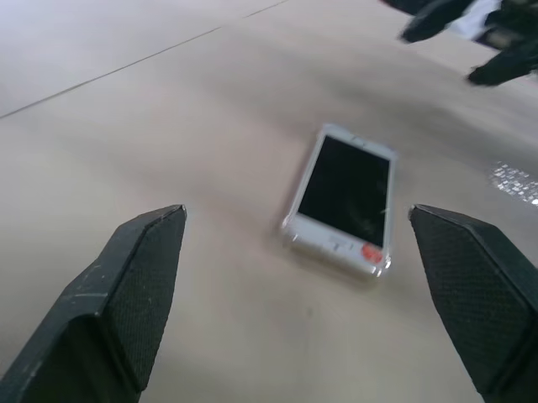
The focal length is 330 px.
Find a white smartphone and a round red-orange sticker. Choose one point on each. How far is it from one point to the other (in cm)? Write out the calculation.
White smartphone: pixel (339, 218), depth ≈ 18.3 cm
Round red-orange sticker: pixel (371, 252), depth ≈ 17.4 cm
Difference in the image plane ≈ 2.3 cm
Depth difference = 18.3 − 17.4 = 0.9 cm
Total distance = √(difference in the image plane² + depth difference²) = √(2.3² + 0.9²) = 2.5 cm
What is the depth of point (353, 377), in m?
0.126
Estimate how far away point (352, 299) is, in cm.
15.3
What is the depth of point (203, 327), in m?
0.122
